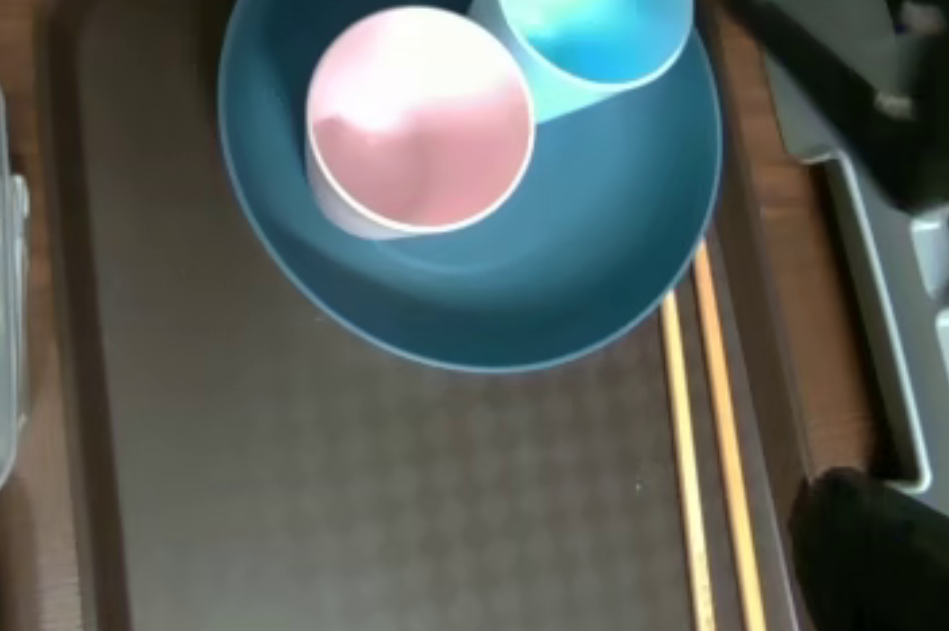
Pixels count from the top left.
Say whether the arm needs to shift left or right to align with the dark-blue plate @ (500, 297).
Answer:
Right
how much further does the gripper need to advance to be level with the dark-blue plate @ (500, 297)
Answer:
About 24.1 centimeters
Report fingertip-to-brown tray @ (381, 521) range.
Answer:
About 26.5 centimeters
